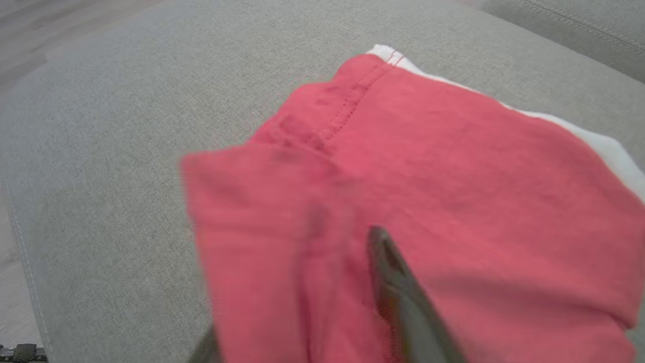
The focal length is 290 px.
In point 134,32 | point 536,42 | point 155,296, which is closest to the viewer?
point 155,296

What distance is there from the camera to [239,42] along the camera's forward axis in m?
0.298

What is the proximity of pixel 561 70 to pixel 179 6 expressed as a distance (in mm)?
428

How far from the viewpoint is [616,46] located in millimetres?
357

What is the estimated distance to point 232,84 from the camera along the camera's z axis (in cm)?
25.5

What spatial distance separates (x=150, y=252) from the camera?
0.174 metres

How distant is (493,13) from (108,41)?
535 millimetres

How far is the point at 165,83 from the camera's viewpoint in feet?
0.884

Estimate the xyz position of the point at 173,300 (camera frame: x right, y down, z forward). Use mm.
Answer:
(-84, 67, 155)

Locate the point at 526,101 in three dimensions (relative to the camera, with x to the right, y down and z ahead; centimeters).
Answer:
(15.0, -5.9, 21.5)

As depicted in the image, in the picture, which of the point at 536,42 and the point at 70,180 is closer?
the point at 70,180

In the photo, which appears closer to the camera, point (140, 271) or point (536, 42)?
point (140, 271)

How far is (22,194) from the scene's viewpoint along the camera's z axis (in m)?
0.226

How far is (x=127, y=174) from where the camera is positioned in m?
0.212

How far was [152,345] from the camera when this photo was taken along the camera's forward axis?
145 millimetres

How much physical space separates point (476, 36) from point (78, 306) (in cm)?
38.2

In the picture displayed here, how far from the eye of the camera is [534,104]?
0.213m

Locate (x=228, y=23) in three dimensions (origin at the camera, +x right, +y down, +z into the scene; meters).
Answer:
(-0.103, -0.171, 0.331)

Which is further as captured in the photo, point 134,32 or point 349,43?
point 134,32

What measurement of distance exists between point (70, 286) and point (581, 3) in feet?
2.074

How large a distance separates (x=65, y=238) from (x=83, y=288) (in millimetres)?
47

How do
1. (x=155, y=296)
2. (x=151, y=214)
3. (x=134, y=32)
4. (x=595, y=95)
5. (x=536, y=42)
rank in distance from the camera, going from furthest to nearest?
(x=134, y=32)
(x=536, y=42)
(x=595, y=95)
(x=151, y=214)
(x=155, y=296)

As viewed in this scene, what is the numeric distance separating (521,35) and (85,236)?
408 mm
